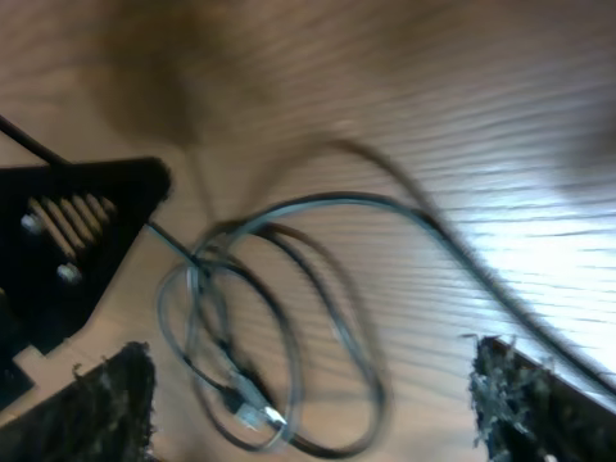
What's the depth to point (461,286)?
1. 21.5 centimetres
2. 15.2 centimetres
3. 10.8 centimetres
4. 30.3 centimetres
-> 2
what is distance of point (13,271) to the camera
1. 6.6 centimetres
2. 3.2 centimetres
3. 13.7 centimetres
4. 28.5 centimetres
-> 3
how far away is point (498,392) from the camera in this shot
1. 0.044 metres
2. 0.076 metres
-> 2
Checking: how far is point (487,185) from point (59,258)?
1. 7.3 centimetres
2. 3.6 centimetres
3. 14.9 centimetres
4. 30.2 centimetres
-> 3
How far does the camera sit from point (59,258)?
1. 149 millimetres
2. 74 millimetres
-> 1
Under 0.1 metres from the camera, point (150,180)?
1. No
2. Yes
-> 1
